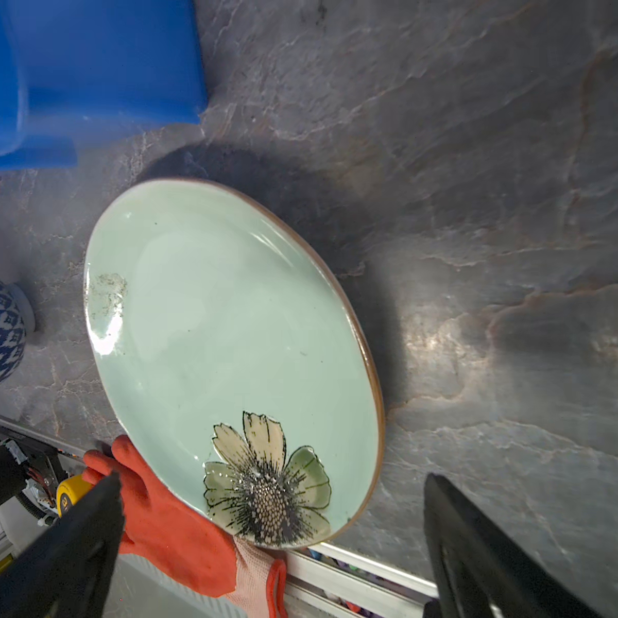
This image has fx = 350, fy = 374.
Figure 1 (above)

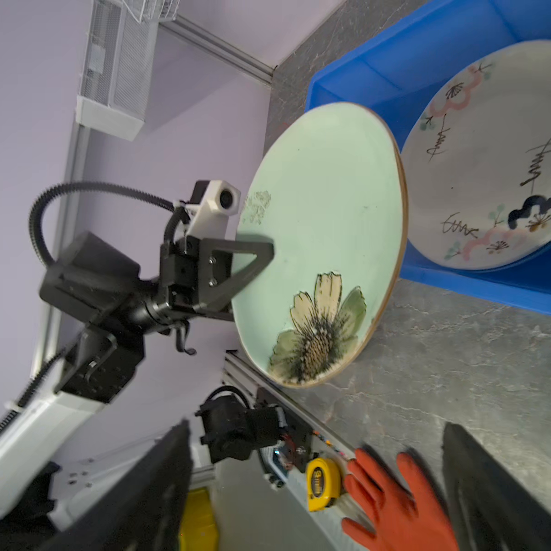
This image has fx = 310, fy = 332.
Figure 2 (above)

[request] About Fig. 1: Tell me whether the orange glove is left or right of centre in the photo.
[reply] Left.
